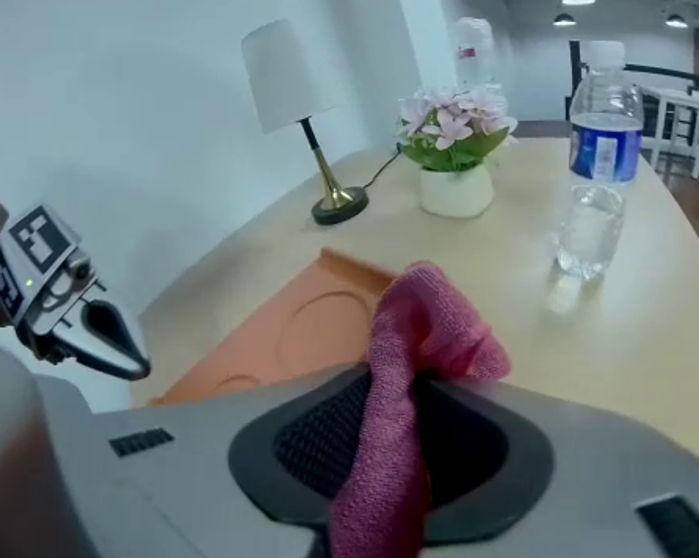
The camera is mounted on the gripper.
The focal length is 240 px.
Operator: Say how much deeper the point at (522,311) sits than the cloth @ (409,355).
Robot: 9.7 cm.
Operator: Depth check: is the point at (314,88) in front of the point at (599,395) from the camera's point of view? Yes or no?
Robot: No.
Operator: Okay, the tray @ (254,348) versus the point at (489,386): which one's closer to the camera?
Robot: The point at (489,386).
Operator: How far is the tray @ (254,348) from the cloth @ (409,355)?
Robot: 15.7 cm.
